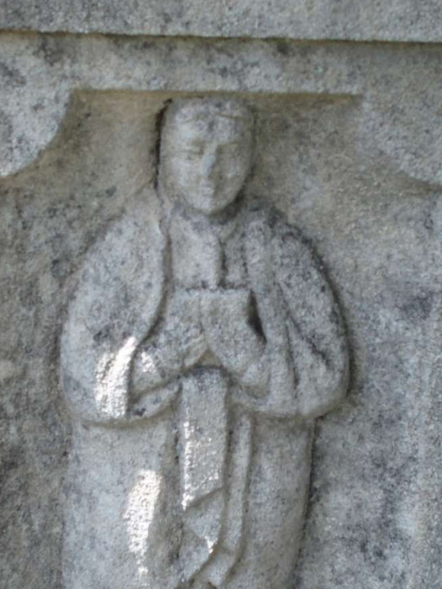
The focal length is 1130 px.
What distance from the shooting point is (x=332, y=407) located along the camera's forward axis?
6.74 feet

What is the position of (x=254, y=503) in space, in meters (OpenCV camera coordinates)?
(0.06, 0.39, 2.07)

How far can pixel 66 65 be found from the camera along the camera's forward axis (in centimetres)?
176

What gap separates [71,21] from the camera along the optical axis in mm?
1709

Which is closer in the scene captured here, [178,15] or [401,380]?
[178,15]

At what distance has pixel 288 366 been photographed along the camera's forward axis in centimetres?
199

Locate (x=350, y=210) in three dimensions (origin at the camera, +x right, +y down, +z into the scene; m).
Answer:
(0.23, -0.15, 1.98)

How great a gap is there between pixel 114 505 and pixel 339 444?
0.44 meters

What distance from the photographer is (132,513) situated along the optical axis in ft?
6.69

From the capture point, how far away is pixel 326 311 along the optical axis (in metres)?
2.01

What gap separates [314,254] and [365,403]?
31cm

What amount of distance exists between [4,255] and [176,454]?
18.8 inches

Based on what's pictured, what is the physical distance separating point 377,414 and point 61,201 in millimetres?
706

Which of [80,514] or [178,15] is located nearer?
[178,15]

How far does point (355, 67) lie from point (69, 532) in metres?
0.99

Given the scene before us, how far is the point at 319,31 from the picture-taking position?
1753 mm

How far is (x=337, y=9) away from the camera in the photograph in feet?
5.72

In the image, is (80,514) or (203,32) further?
(80,514)

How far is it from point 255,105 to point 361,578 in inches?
37.0

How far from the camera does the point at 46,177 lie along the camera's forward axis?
1875 millimetres

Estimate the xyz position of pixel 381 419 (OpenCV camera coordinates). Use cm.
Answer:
(30, 23, 210)
